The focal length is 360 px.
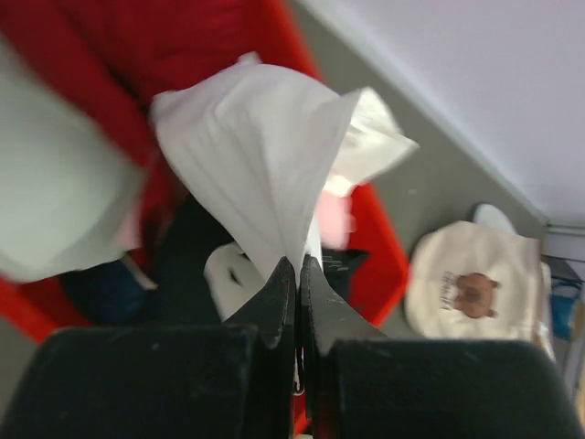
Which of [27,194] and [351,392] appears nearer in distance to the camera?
[351,392]

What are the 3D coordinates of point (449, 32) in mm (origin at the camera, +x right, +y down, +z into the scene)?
(171, -211, 398)

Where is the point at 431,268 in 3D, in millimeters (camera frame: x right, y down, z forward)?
(197, 71, 521)

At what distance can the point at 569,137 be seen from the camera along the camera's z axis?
529mm

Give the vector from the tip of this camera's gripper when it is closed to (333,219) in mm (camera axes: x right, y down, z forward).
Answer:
(32, -20, 182)

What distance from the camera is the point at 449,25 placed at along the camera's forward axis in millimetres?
387

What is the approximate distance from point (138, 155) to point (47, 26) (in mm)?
75

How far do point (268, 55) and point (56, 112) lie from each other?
0.18 meters

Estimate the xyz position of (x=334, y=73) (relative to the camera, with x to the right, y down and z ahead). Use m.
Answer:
(0.045, -0.178, 0.433)

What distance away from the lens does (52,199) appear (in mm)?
209

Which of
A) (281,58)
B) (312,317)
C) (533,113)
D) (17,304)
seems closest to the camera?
(312,317)

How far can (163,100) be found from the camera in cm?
21.4

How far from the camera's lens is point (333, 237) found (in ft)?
1.09

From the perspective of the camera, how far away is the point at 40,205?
0.681 ft

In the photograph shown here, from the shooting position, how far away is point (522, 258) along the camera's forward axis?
485mm

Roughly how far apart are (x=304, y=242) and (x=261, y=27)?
0.23 metres

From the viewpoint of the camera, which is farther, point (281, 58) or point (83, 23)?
point (281, 58)

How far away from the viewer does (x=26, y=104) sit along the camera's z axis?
0.19m

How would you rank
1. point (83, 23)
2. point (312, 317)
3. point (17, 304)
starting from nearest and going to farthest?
1. point (312, 317)
2. point (83, 23)
3. point (17, 304)

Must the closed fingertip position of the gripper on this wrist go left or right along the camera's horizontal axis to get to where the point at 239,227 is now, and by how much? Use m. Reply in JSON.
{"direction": "left", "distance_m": 0.027}

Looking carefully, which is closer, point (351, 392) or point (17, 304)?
point (351, 392)

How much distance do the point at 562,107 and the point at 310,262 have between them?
0.51 m

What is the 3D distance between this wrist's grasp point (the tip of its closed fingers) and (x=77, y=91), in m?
0.15

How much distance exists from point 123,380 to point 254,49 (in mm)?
326

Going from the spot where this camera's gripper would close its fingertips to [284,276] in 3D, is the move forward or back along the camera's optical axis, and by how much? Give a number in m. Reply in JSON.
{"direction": "back", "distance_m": 0.032}

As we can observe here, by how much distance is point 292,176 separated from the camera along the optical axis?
147 mm

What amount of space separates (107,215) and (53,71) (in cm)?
8.6
